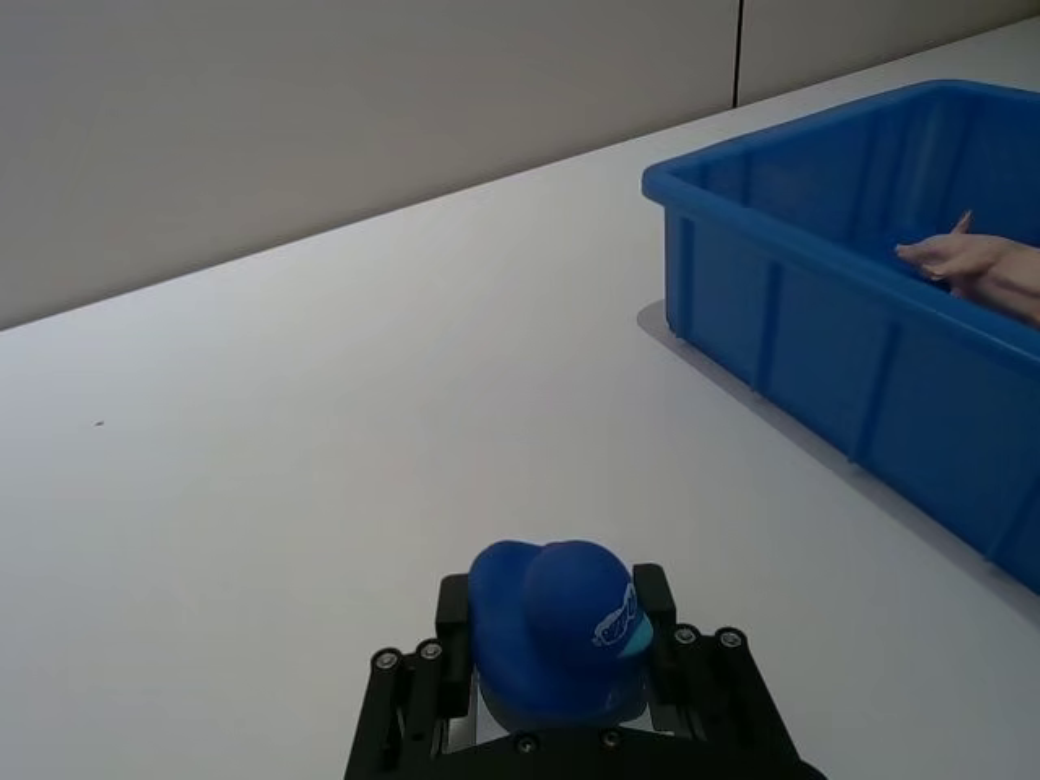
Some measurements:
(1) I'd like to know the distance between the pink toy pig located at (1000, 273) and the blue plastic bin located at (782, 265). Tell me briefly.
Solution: I'd say 10.8cm.
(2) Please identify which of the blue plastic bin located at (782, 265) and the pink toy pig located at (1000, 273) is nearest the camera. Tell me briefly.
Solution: Going with the blue plastic bin.
